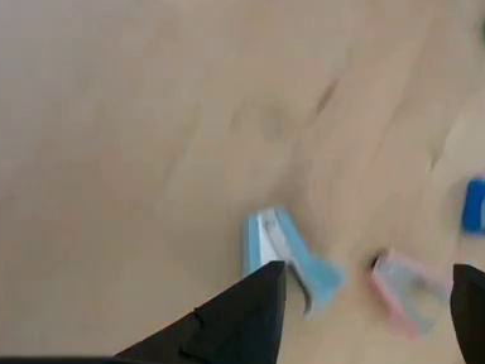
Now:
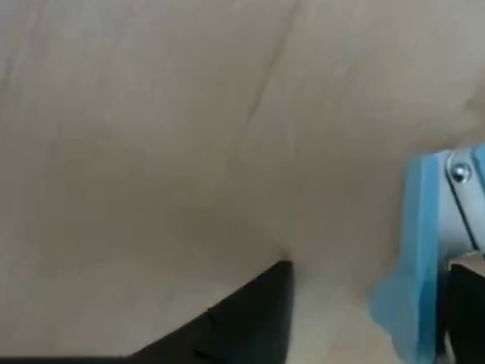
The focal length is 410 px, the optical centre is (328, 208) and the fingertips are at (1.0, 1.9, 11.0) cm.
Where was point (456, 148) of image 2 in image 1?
[267, 210]
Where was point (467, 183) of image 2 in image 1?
[274, 229]
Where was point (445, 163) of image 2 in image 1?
[261, 218]
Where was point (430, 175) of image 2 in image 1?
[253, 224]
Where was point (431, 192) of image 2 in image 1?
[253, 231]
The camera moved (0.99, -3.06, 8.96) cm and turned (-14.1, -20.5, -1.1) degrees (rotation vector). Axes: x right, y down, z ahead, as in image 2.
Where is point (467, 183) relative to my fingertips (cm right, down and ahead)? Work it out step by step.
Same point in image 1: (274, 229)
Lens distortion: small
Without the rotation = (274, 229) rotated by (14.1, 20.5, 1.1) degrees = (424, 126)
Shift in y = 126 − 183 = -57 px
Pixels from centre = 126 − 208 = -82 px
Depth = (focal length × move down − pixels from centre × move ahead) / shift = (410 × (-3.06) − (-82) × 8.96) / (-57) = (-1254.6 − (-734.72)) / (-57) = -519.88 / (-57) = 9.1 cm
Right of the camera = (x − centre x) × depth / focal length = (467 − 328) × 9.1 / 410 = 3.1 cm
Down from the camera = (y − centre y) × depth / focal length = (183 − 208) × 9.1 / 410 = -0.6 cm
Offset = (right, down, depth) − fingertips = (3.1, -0.6, 9.1) − (1.0, 1.9, 11.0) = (2.1, -2.5, -1.9) cm
Is that point where the fingertips would close? no
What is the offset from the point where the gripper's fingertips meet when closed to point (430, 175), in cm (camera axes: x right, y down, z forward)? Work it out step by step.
Same point in image 1: (253, 224)
Lens distortion: small
Without the rotation = (253, 224) rotated by (14.1, 20.5, 1.1) degrees = (403, 121)
Shift in y = 121 − 175 = -54 px
Pixels from centre = 121 − 208 = -87 px
Depth = (focal length × move down − pixels from centre × move ahead) / shift = (410 × (-3.06) − (-87) × 8.96) / (-54) = (-1254.6 − (-779.52)) / (-54) = -475.08 / (-54) = 8.8 cm
Right of the camera = (x − centre x) × depth / focal length = (430 − 328) × 8.8 / 410 = 2.2 cm
Down from the camera = (y − centre y) × depth / focal length = (175 − 208) × 8.8 / 410 = -0.7 cm
Offset = (right, down, depth) − fingertips = (2.2, -0.7, 8.8) − (1.0, 1.9, 11.0) = (1.2, -2.6, -2.2) cm
Is that point where the fingertips would close? no
